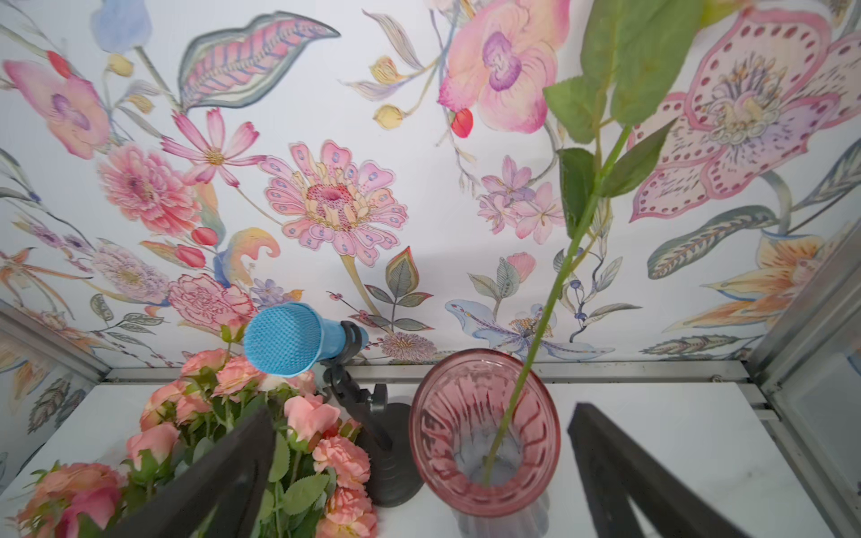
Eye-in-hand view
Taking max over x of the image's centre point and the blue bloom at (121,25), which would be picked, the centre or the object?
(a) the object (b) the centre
(b)
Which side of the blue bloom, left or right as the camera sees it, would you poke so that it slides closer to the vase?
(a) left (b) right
(a)
